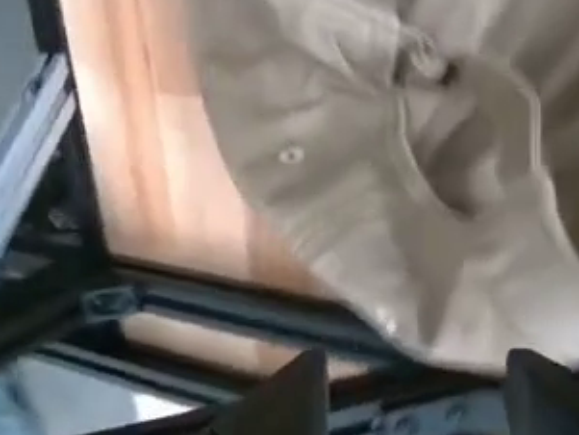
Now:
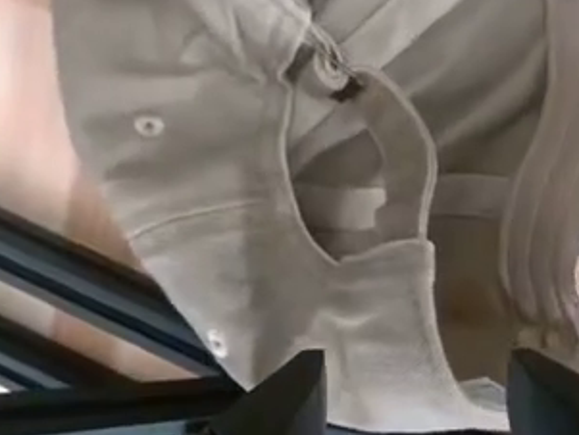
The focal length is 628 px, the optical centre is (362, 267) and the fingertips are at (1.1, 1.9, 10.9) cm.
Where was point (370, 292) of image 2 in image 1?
[504, 236]
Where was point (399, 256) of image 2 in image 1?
[521, 196]
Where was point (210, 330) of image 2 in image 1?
[378, 307]
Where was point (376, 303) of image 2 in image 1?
[511, 243]
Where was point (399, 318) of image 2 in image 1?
[535, 250]
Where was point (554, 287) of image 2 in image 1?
out of view
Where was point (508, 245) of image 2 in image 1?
out of view
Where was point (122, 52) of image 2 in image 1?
[258, 105]
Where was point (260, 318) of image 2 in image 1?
[418, 287]
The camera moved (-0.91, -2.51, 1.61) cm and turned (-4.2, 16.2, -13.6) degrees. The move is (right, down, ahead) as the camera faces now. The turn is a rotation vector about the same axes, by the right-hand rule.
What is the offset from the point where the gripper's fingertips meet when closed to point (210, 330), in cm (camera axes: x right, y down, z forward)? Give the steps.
Same point in image 1: (378, 307)
Lens distortion: small
With the camera's turn undone = (378, 307) rotated by (4.2, -16.2, 13.6) degrees = (194, 243)
Parallax in y = 243 - 330 = -87 px
Pixels from centre = 243 - 267 = -24 px
Depth = (focal length * move down - pixels from centre * move ahead) / parallax = (628 * (-2.51) - (-24) * 1.61) / (-87) = (-1576.28 - (-38.64)) / (-87) = -1537.64 / (-87) = 17.7 cm
Right of the camera = (x - centre x) * depth / focal length = (210 - 362) * 17.7 / 628 = -4.3 cm
Down from the camera = (y - centre y) * depth / focal length = (330 - 267) * 17.7 / 628 = 1.8 cm
From the fingertips = (right, down, depth) - fingertips = (-4.3, 1.8, 17.7) - (1.1, 1.9, 10.9) = (-5.4, -0.1, 6.8) cm
Between the fingers? no
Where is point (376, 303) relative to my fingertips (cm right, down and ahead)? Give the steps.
Same point in image 1: (511, 243)
Lens distortion: small
With the camera's turn undone = (511, 243) rotated by (4.2, -16.2, 13.6) degrees = (339, 212)
Parallax in y = 212 - 303 = -91 px
Pixels from centre = 212 - 267 = -55 px
Depth = (focal length * move down - pixels from centre * move ahead) / parallax = (628 * (-2.51) - (-55) * 1.61) / (-91) = (-1576.28 - (-88.55)) / (-91) = -1487.73 / (-91) = 16.3 cm
Right of the camera = (x - centre x) * depth / focal length = (376 - 362) * 16.3 / 628 = 0.4 cm
Down from the camera = (y - centre y) * depth / focal length = (303 - 267) * 16.3 / 628 = 0.9 cm
From the fingertips = (right, down, depth) - fingertips = (0.4, 0.9, 16.3) - (1.1, 1.9, 10.9) = (-0.7, -1.0, 5.4) cm
Between the fingers? no
